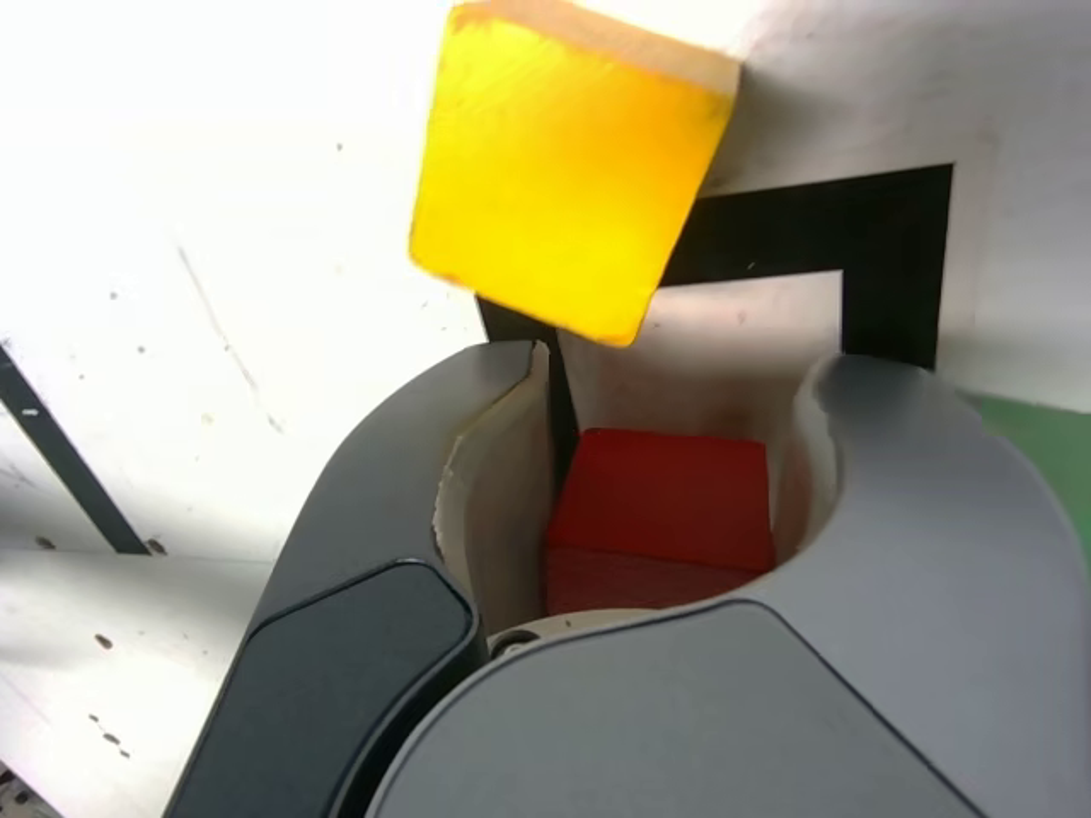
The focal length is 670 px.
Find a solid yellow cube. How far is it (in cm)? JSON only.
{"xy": [563, 171], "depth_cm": 9.4}
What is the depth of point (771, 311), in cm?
14.0
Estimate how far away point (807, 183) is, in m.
0.124
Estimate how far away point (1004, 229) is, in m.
0.120
